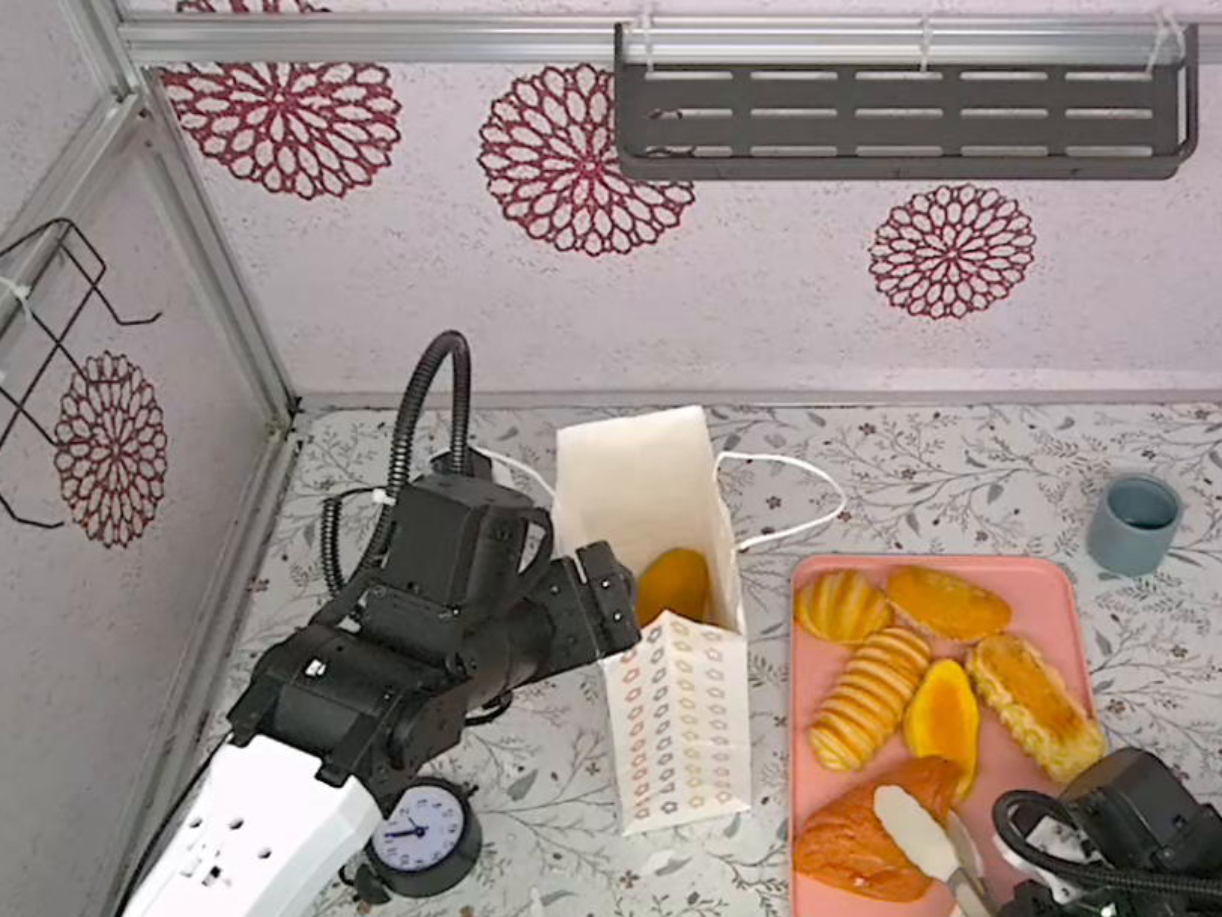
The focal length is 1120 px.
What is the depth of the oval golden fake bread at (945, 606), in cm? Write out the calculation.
Actual size ~ 11.3 cm
Opposite edges: (886, 585), (1004, 628)
Size in pixels = sqrt((1004 - 886)**2 + (628 - 585)**2) = 126 px
Depth = focal length * actual size / size in pixels = 1120 * 11.3 / 126 = 100.4 cm
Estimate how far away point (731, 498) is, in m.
1.159
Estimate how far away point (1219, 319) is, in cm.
122.0
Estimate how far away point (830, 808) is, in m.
0.913
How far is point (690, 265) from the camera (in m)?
1.157
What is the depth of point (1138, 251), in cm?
115.0
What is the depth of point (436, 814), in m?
0.904
